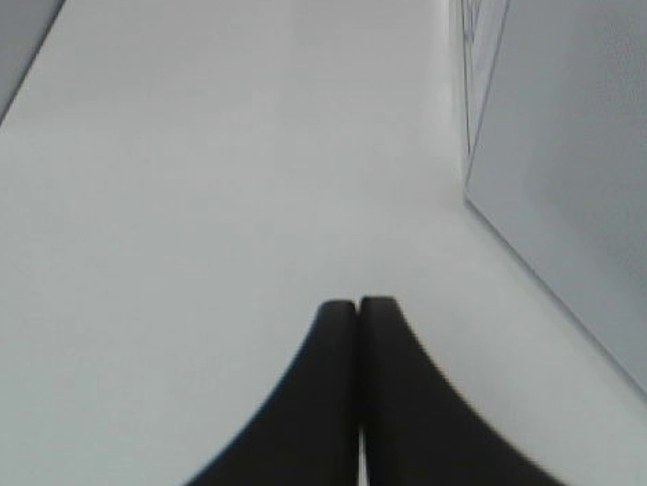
Pixel 86,71 has a depth from the camera of 594 millimeters.
Measured from the camera, pixel 21,81 sits behind pixel 211,230 by 120 millimeters.
Judging by eye, pixel 567,169 is 364 millimeters from the camera.
